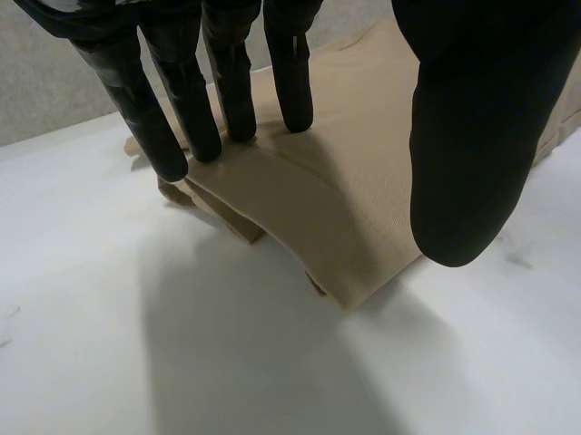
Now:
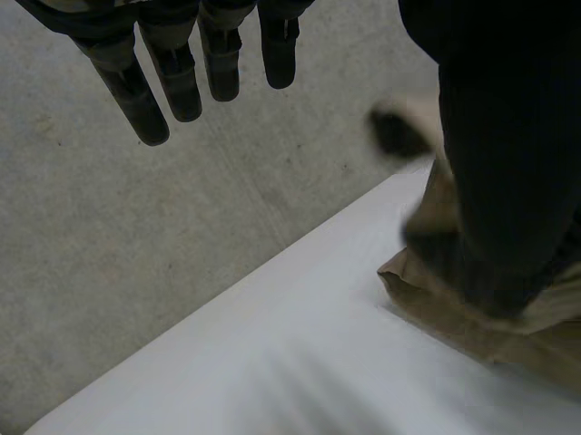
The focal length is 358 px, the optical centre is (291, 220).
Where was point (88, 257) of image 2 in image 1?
out of view
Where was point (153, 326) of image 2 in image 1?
[69, 113]
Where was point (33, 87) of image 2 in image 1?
out of view
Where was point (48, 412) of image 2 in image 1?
out of view
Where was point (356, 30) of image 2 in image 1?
out of view
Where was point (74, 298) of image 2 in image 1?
out of view
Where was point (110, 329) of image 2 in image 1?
[19, 100]
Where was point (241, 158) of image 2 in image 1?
out of view
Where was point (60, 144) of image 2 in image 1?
out of view
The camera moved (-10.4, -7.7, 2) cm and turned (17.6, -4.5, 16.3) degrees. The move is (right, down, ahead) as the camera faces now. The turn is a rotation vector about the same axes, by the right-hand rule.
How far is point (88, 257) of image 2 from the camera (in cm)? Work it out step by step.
In image 1: out of view, so can't triangulate
Depth ~ 61.4 cm
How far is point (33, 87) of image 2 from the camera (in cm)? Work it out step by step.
In image 1: out of view, so can't triangulate
Depth ~ 57.1 cm
